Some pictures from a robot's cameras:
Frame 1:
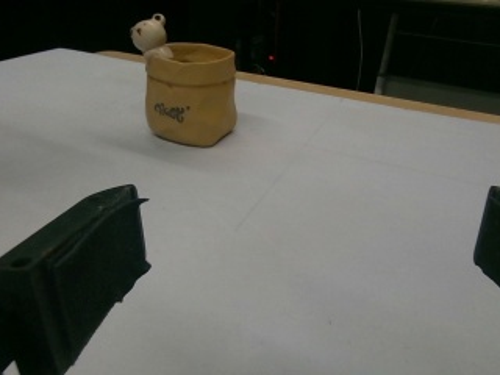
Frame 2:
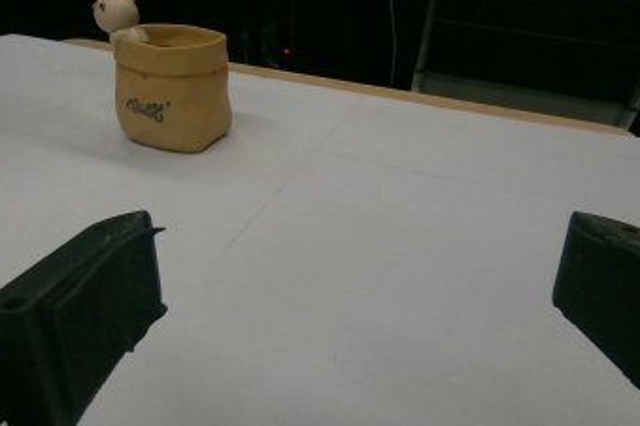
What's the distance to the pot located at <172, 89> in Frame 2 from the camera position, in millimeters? 277
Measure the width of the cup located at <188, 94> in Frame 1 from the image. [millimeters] 77
